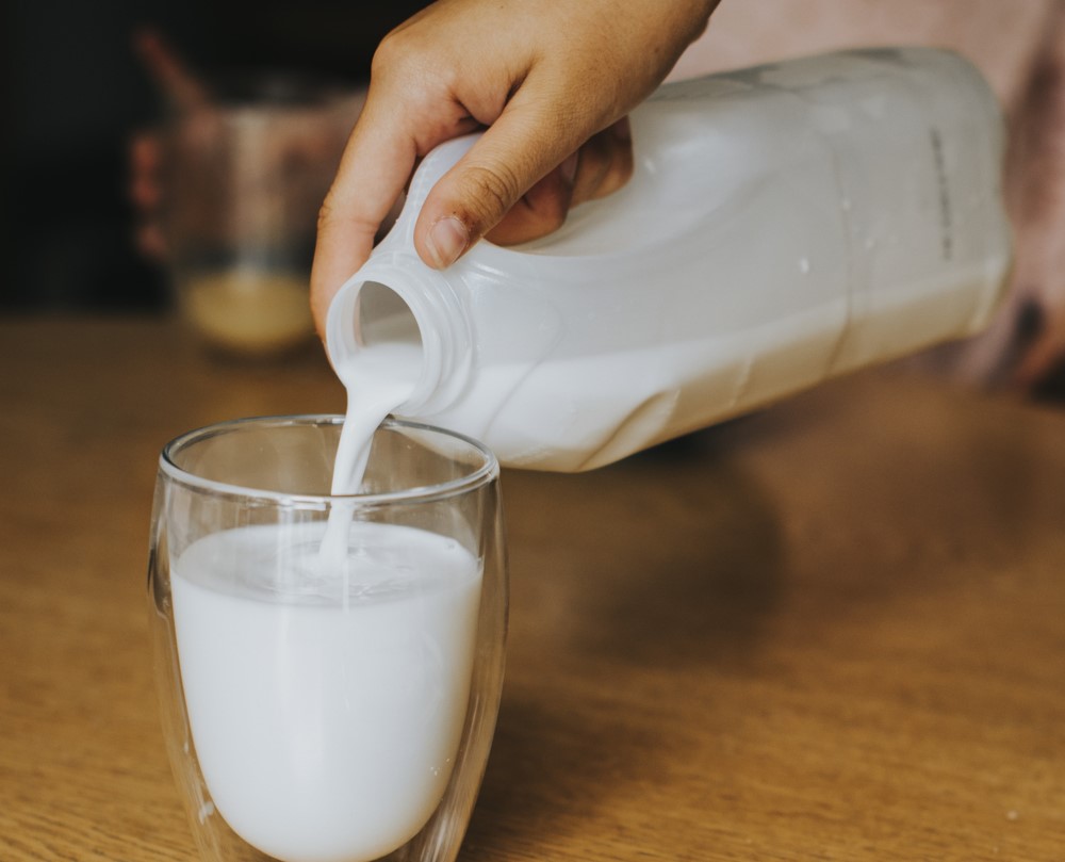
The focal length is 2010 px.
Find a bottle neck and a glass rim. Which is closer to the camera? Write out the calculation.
Bottle neck: pixel (400, 331), depth ~ 50.6 cm
Glass rim: pixel (328, 500), depth ~ 42.8 cm
Comparison: 42.8 < 50.6
Closer: glass rim
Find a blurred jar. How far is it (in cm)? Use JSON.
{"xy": [250, 205], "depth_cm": 95.1}
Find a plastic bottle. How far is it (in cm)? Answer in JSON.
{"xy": [705, 261], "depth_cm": 53.4}
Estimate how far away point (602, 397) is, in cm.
50.3
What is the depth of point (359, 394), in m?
0.478
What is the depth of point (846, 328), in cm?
58.6
